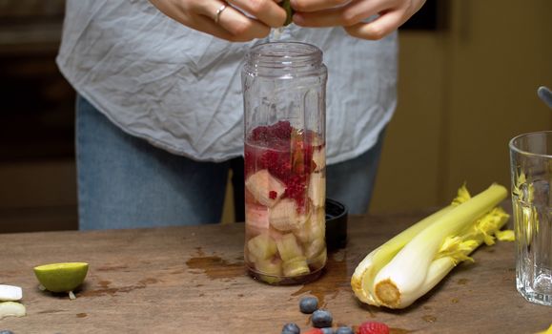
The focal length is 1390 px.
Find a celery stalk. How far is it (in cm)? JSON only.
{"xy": [429, 249], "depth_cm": 132.3}
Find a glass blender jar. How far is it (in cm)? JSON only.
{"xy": [285, 162], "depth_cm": 130.4}
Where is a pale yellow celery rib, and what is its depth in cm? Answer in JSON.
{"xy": [428, 247], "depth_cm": 132.4}
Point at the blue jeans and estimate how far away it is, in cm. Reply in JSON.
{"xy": [176, 179], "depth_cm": 156.6}
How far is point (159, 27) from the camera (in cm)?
151.9
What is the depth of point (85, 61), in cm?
156.3
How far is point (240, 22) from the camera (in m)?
1.28
